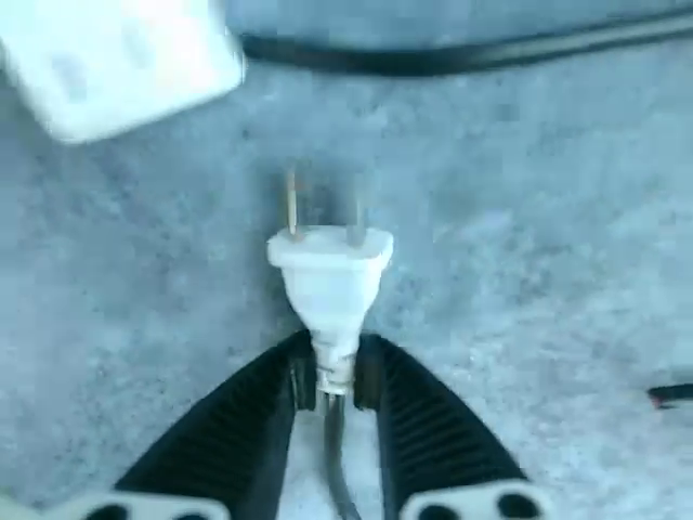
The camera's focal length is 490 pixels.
**closest to cam between the white two-prong plug at (330,276) and the white block at (120,65)?**
white block

**Checking: how far is the surface at (364,280) from my camera right now? Use cm.**
9.8

**How far do you reckon the white two-prong plug at (330,276) is from the white block at (120,65)? Use cm.**
5.0

